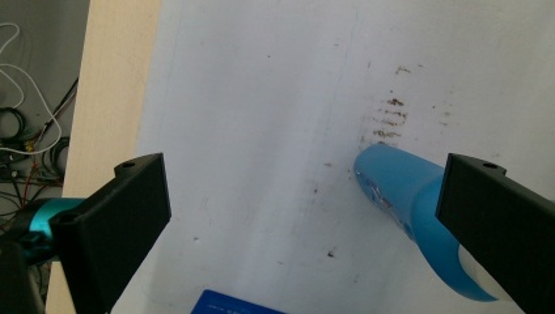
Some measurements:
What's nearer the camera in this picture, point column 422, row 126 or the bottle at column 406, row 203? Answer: the bottle at column 406, row 203
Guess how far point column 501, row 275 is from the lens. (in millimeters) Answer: approximately 75 mm
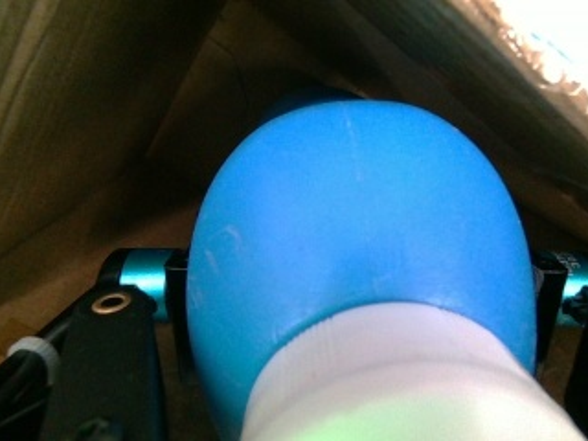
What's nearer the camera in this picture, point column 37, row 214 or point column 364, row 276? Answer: point column 364, row 276
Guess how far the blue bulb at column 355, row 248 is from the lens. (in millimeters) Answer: approximately 65 mm
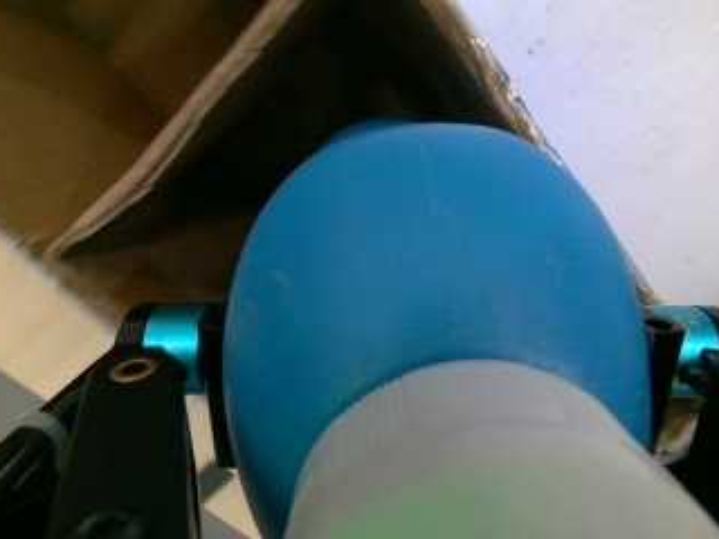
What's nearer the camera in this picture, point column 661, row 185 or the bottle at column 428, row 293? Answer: the bottle at column 428, row 293
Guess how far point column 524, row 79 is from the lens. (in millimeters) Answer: approximately 252 mm
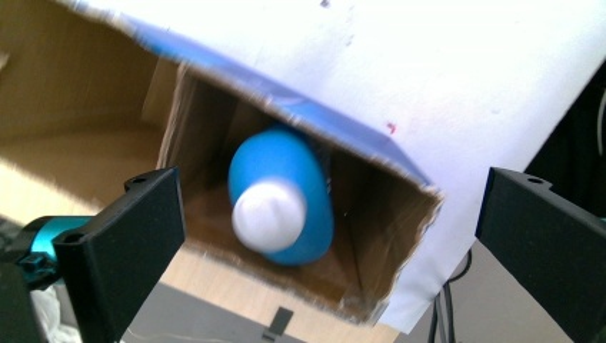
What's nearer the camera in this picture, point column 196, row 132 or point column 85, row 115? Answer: point column 196, row 132
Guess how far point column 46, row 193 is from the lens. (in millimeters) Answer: approximately 383 mm
